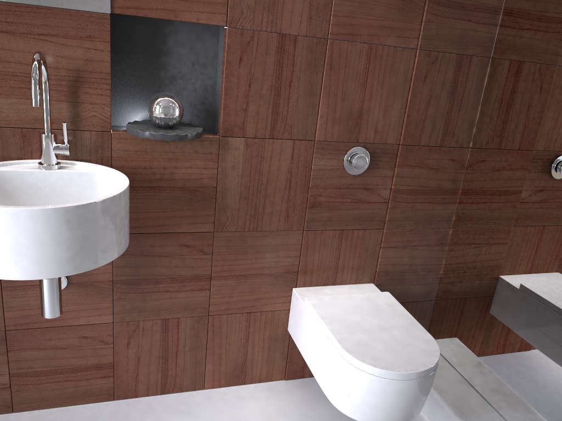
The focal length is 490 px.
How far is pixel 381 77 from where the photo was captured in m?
1.59

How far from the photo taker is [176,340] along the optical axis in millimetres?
1702

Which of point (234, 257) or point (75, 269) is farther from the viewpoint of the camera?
point (234, 257)

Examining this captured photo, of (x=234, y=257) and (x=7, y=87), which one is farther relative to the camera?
(x=234, y=257)

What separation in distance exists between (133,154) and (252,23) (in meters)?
0.52

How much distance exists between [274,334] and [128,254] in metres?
0.63

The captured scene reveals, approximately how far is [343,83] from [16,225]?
40.3 inches

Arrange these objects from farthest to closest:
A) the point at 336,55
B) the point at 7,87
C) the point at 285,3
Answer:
the point at 336,55 > the point at 285,3 > the point at 7,87

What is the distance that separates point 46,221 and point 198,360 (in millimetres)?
914

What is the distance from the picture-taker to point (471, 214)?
5.85 ft

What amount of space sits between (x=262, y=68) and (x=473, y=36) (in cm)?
74

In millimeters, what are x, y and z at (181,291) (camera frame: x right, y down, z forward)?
(-334, 273, 1642)

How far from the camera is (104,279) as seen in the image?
1545 millimetres

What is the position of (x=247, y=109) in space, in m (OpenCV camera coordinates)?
(-0.10, -0.31, 1.50)

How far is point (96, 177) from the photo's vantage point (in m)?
1.35

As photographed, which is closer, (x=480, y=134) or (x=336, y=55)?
(x=336, y=55)

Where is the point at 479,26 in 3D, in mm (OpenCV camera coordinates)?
(662, -617, 1625)

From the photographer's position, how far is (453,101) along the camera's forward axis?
169 centimetres

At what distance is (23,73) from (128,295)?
0.73 meters

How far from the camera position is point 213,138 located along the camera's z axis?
58.9 inches

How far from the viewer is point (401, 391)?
4.39ft

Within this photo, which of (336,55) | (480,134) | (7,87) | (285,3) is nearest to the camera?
(7,87)

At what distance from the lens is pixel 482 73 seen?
5.55 ft
